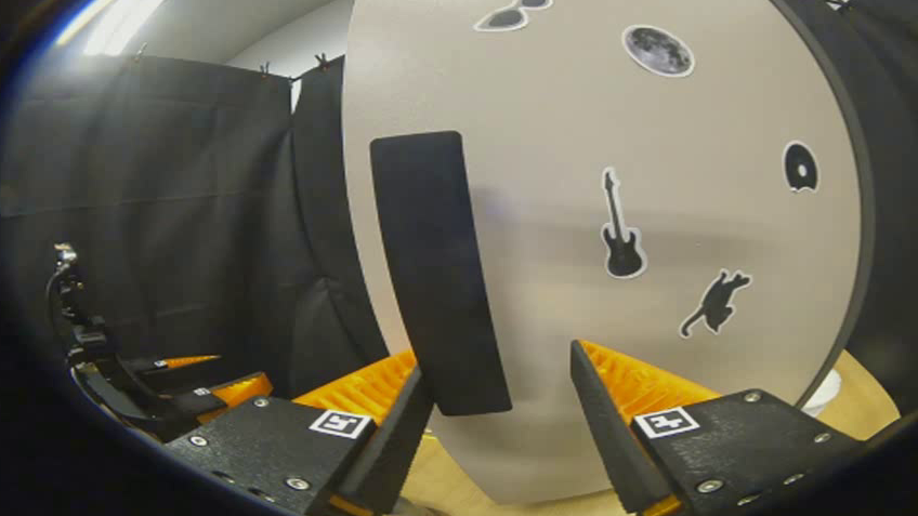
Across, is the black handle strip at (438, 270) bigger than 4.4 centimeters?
No
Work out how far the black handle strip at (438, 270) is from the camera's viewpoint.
Around 11.5 centimeters
